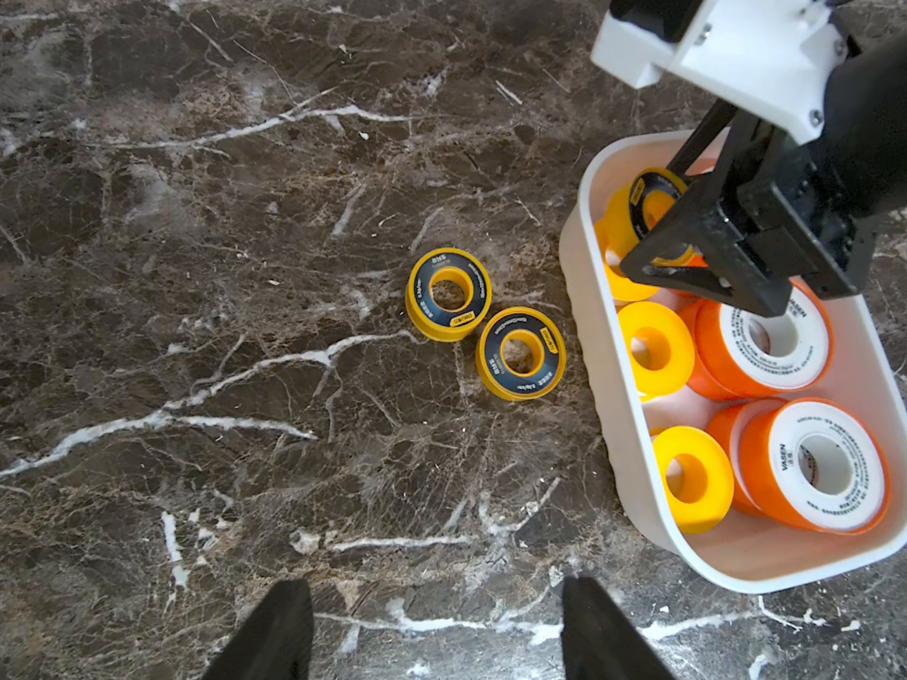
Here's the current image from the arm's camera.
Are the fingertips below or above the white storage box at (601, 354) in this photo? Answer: below
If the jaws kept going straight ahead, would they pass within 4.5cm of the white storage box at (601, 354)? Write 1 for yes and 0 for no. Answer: 0
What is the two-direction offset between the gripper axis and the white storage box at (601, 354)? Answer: right 10.0cm; down 4.4cm
